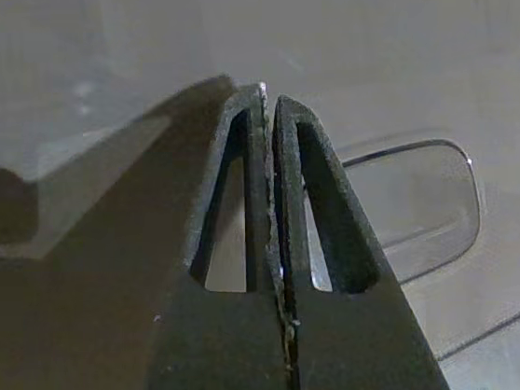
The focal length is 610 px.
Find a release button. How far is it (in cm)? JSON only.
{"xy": [417, 204], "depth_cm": 17.3}
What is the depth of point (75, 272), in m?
0.134
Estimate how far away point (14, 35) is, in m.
0.134
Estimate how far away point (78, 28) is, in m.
0.140
